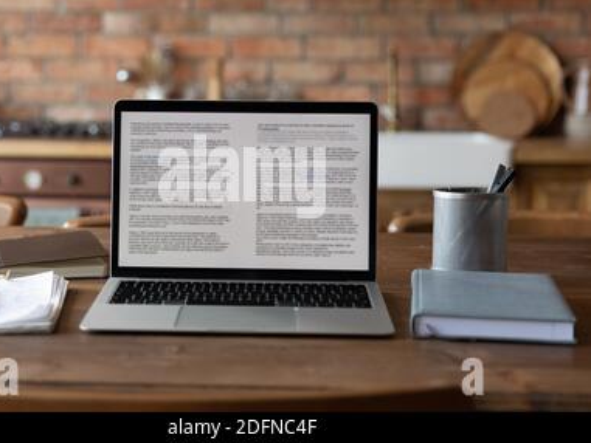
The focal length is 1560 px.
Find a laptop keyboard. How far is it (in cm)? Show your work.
Pixel: (242, 293)
Endpoints: (115, 293), (366, 296)
Apparent span = sqrt((366 - 115)^2 + (296 - 293)^2) = 251 px
Actual span: about 28.1 cm
Depth = focal length * actual span / apparent span = 1560 * 28.1 / 251 = 174.6 cm
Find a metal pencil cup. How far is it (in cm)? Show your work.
Pixel: (469, 230)
Endpoints: (466, 189), (472, 270)
Apparent span = sqrt((472 - 466)^2 + (270 - 189)^2) = 81 px
Actual span: about 9.3 cm
Depth = focal length * actual span / apparent span = 1560 * 9.3 / 81 = 179.1 cm
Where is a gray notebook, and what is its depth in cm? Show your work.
Pixel: (489, 307)
Endpoints: (411, 299), (573, 315)
Apparent span = sqrt((573 - 411)^2 + (315 - 299)^2) = 163 px
Actual span: about 16.8 cm
Depth = focal length * actual span / apparent span = 1560 * 16.8 / 163 = 160.8 cm
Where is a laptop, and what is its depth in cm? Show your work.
Pixel: (242, 219)
Endpoints: (112, 225), (373, 216)
Apparent span = sqrt((373 - 112)^2 + (225 - 216)^2) = 261 px
Actual span: about 30.4 cm
Depth = focal length * actual span / apparent span = 1560 * 30.4 / 261 = 181.7 cm
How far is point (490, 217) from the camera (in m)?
1.790
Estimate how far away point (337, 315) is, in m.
1.668
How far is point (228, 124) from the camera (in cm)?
183.1
